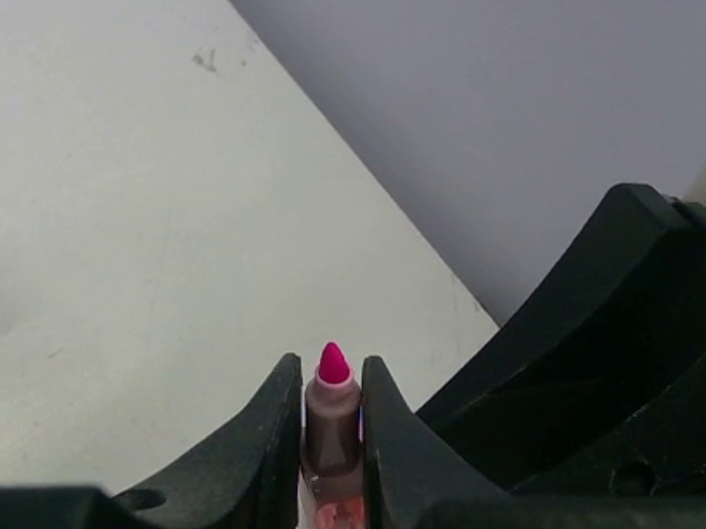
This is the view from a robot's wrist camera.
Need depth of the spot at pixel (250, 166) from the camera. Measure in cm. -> 61.7
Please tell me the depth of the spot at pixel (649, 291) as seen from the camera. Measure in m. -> 0.162
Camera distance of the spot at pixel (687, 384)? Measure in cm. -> 13.6
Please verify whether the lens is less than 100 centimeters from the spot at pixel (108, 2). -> yes
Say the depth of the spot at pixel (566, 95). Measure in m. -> 0.643
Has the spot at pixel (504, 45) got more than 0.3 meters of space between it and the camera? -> yes
